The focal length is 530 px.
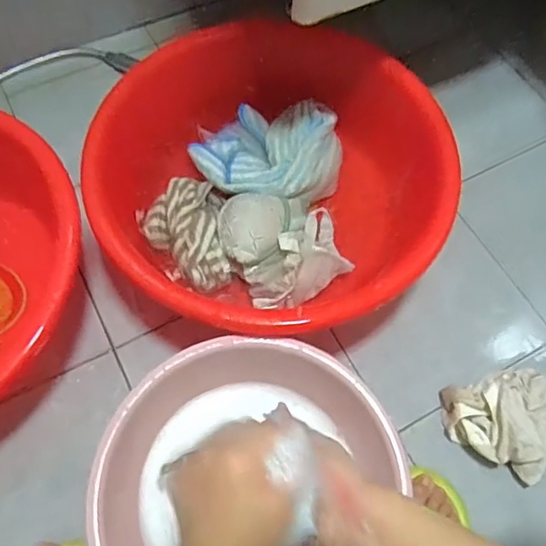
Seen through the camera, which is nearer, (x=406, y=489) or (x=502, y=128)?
(x=406, y=489)

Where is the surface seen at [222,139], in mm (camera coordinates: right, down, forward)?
(-82, -218, 863)

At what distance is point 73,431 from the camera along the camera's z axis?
0.729m

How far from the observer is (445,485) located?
696 millimetres

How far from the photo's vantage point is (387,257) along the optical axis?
75.3 cm

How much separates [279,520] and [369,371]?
1.455 feet

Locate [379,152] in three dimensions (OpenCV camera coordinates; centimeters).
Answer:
(16.8, -18.9, 82.7)

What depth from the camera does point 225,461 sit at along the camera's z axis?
35.2 cm

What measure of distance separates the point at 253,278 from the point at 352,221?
188 millimetres

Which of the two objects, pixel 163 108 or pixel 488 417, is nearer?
pixel 488 417

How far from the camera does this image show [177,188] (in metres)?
0.807

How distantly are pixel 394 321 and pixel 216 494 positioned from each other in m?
0.508

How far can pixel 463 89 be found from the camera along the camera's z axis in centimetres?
101.0

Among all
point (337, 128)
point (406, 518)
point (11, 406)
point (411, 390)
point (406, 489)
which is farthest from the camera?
point (337, 128)

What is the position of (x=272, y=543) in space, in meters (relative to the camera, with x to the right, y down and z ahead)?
(0.000, 0.176, 0.342)

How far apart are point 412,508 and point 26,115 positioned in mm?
944

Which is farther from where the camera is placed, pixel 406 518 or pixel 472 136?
pixel 472 136

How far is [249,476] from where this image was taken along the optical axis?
0.351 meters

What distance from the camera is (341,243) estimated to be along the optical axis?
2.714ft

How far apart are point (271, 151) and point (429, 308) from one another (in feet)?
1.146

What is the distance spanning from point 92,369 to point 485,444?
1.814ft

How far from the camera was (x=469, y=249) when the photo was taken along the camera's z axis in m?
0.863

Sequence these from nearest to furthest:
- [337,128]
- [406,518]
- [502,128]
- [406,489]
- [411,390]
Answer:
[406,518] < [406,489] < [411,390] < [337,128] < [502,128]
